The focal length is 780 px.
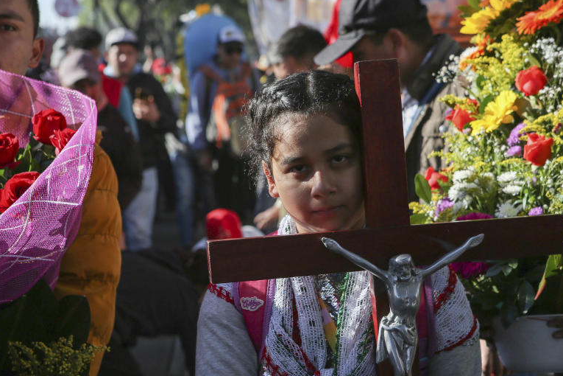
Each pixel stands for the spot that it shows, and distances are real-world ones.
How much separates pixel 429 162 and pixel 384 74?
4.90ft

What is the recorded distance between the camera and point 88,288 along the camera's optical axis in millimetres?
2128

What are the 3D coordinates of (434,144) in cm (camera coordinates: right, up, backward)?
(61, 17, -308)

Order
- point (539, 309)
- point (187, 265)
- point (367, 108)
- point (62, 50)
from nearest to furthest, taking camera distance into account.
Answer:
point (367, 108) → point (539, 309) → point (187, 265) → point (62, 50)

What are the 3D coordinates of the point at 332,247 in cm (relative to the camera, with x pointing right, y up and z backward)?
(11, -12, -163)

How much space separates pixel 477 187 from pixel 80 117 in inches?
47.7

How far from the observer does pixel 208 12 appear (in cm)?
1052

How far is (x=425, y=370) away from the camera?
1.80 metres

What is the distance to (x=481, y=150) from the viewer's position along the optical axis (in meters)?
2.54

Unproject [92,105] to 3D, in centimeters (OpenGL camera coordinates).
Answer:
(-50, 22, -208)

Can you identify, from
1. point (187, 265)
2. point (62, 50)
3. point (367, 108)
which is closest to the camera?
point (367, 108)

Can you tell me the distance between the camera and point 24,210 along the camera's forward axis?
5.62 feet

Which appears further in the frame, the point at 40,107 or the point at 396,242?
the point at 40,107

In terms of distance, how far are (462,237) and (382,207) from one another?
7.8 inches

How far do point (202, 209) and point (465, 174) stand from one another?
23.5 feet

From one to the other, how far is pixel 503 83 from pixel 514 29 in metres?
0.21

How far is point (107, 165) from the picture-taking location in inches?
89.6

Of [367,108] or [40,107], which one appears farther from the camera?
[40,107]

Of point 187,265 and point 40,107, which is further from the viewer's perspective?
point 187,265

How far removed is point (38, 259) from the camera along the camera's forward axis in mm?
1778

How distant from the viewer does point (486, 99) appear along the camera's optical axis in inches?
99.3

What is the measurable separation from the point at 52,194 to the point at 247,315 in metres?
0.52

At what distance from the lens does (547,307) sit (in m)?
2.23
